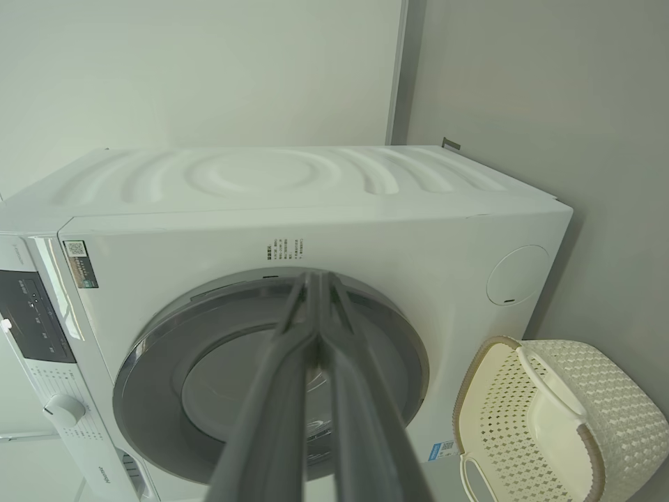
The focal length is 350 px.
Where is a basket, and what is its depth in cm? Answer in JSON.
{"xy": [565, 391], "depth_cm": 37.9}
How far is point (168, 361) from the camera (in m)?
0.401
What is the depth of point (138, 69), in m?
0.781
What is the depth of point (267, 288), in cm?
38.2
